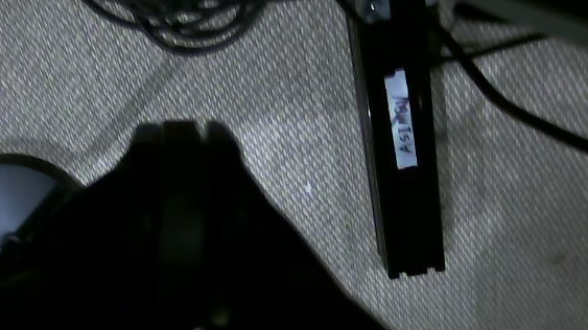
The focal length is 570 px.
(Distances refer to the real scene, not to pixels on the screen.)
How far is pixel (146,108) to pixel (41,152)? 14.3 cm
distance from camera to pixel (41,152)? 64.0 cm
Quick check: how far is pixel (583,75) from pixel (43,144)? 59.1 cm
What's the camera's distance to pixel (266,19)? 59.8 cm
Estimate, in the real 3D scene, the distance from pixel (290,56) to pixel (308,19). 4.2 cm
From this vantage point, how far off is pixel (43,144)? 63.7 cm
